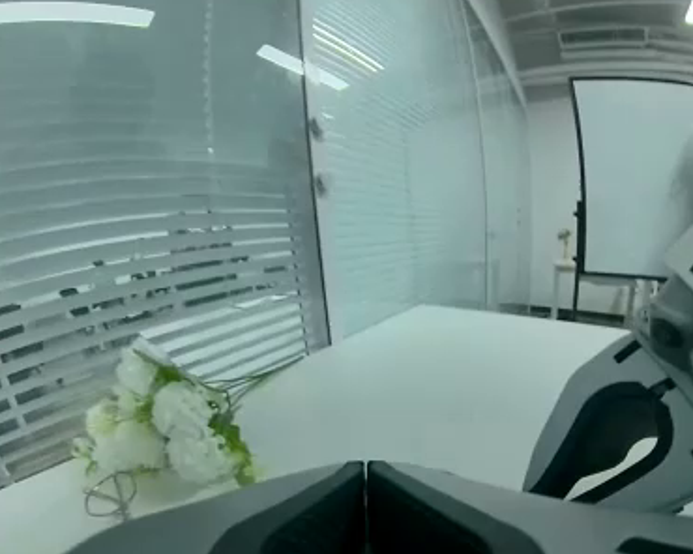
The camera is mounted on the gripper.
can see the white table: yes
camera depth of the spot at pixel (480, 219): 130.8 cm
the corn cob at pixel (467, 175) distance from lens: corn cob not found
